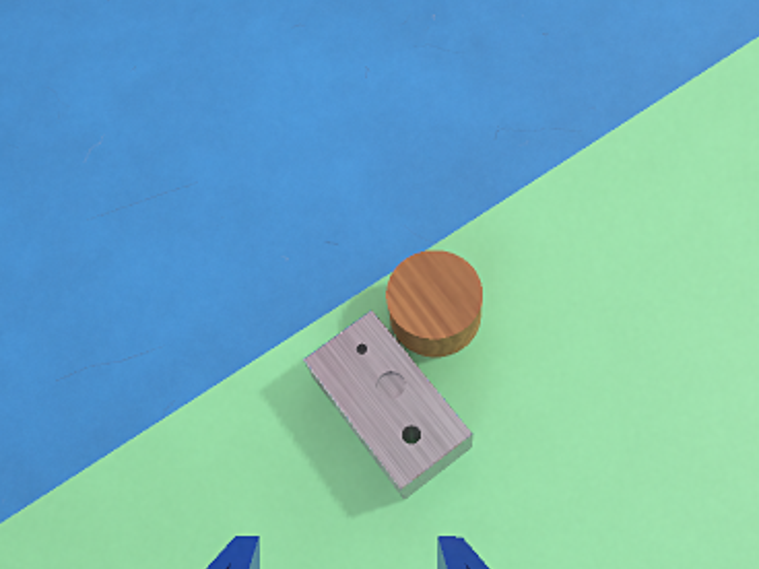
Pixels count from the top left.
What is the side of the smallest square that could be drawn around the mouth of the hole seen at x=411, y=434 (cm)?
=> 0.7
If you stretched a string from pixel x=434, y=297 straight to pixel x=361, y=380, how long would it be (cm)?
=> 4.3
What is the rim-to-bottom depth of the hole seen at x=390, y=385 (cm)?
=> 0.3
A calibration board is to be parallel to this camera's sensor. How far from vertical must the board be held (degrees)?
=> 66
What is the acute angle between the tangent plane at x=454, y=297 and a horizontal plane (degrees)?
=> 0
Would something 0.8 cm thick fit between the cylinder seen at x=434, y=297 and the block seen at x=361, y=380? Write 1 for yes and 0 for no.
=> 0
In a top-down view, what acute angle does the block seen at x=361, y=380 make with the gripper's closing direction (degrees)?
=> 54
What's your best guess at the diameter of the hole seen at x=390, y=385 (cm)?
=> 1.1
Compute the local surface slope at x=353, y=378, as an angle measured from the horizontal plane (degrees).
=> 0
